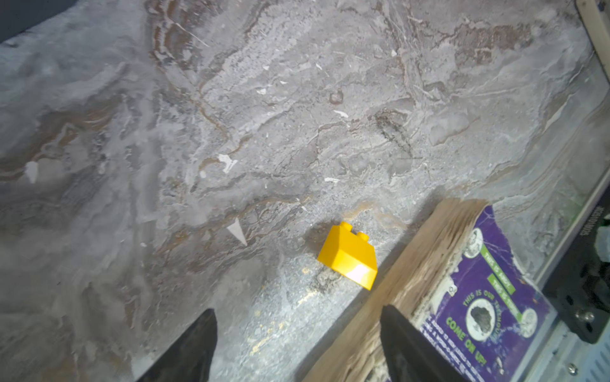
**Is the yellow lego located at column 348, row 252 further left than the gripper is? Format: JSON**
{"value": false}

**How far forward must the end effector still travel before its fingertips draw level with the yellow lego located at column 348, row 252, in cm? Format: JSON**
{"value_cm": 5.0}

